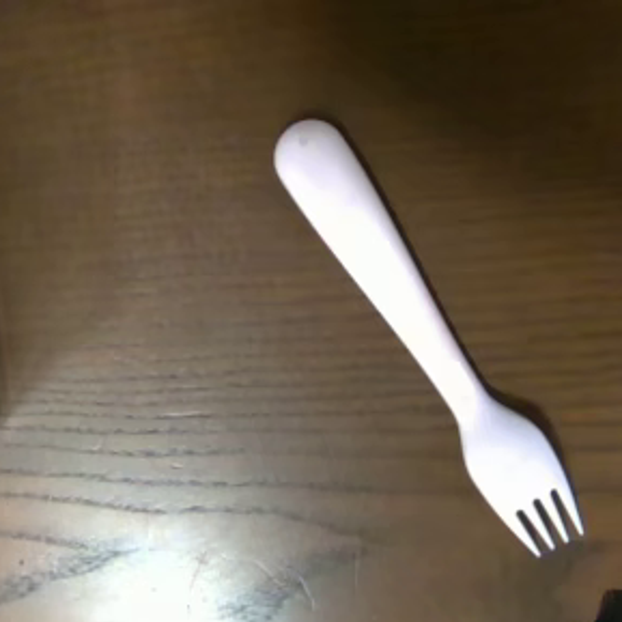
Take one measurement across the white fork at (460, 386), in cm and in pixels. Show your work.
Physical size ≈ 16.0 cm
Opposite edges: (288, 128), (564, 542)
Apparent size = √((564 - 288)² + (542 - 128)²) = 498 px
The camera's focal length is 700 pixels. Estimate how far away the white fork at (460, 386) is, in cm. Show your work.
Distance from the camera = focal length × physical size / apparent size = 700 × 16.0 / 498 = 22.5 cm
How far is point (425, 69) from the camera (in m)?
0.206
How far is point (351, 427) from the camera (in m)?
0.229
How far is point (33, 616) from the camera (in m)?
0.251
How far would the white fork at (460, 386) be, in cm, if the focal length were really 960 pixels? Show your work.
Distance from the camera = focal length × physical size / apparent size = 960 × 16.0 / 498 = 30.8 cm
